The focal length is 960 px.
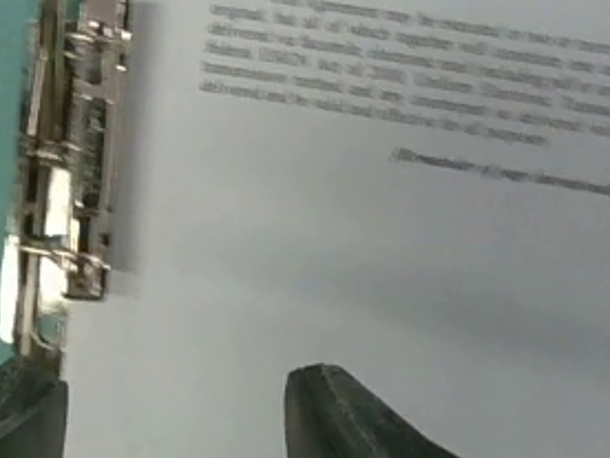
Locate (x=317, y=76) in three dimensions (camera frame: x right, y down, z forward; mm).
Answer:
(2, -35, 226)

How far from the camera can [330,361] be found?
240mm

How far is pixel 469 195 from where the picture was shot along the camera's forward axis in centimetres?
23.0

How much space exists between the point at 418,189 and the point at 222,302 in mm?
55

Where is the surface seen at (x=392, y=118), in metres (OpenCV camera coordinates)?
(0.019, -0.025, 0.227)

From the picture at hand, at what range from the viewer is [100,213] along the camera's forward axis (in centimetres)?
23.4

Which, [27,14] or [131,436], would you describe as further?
[131,436]

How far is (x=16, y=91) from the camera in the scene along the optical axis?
0.230m

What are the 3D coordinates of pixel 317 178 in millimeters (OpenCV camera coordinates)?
(2, -12, 231)

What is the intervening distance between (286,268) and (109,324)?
48mm

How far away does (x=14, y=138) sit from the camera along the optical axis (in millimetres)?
232

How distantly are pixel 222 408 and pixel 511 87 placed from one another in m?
0.105

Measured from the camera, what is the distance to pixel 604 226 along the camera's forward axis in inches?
9.09

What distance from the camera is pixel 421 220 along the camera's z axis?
0.761 ft

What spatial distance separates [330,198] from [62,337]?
77mm

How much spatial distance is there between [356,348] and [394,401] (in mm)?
17

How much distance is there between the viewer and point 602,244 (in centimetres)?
23.2

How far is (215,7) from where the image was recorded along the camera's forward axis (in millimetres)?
223
